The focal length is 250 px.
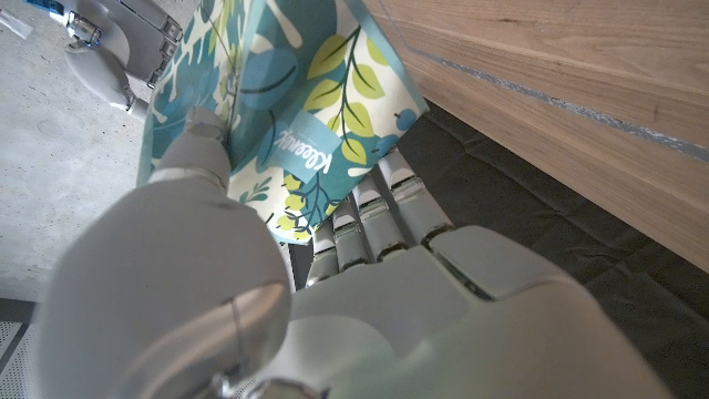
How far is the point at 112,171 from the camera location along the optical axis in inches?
32.38

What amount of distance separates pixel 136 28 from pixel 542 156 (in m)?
0.681

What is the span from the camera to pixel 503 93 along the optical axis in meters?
0.438

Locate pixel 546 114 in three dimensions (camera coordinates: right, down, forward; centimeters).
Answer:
(30.5, -12.9, 38.3)

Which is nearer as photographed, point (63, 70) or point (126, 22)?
point (126, 22)

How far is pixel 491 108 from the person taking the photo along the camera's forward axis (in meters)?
0.523

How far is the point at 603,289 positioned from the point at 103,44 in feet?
2.580

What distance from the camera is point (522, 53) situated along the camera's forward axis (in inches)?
12.82

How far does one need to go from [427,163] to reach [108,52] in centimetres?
72.9

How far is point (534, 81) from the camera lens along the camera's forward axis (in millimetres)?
348

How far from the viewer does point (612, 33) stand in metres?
0.218

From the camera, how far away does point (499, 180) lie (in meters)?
0.613

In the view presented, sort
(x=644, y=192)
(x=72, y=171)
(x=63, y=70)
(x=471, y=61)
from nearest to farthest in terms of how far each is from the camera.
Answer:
(x=644, y=192) → (x=471, y=61) → (x=63, y=70) → (x=72, y=171)

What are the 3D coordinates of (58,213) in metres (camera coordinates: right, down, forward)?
(-0.987, 0.025, 0.844)

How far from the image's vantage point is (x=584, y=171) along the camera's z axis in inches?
16.47

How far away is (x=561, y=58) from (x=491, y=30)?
3.94 inches

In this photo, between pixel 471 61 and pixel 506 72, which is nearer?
pixel 506 72
